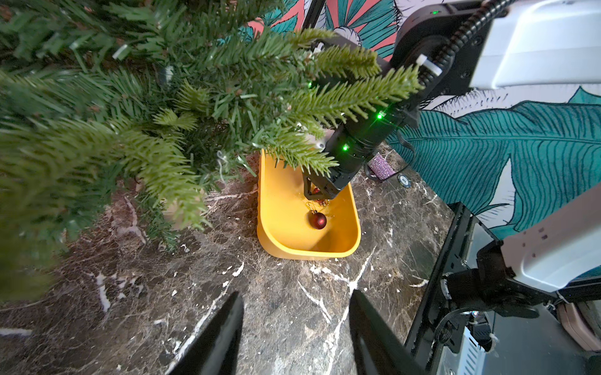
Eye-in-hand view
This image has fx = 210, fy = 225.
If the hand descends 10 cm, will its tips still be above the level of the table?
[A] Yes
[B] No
A
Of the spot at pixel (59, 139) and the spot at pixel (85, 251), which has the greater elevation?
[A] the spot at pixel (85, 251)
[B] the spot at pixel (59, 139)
B
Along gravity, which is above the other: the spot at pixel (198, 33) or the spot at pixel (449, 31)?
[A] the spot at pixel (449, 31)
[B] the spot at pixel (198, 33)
A
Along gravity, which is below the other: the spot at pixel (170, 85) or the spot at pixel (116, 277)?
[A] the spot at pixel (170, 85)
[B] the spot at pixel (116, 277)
B
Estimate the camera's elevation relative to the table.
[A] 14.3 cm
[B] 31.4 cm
B
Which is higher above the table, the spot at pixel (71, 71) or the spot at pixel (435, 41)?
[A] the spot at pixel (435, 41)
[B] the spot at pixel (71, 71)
A
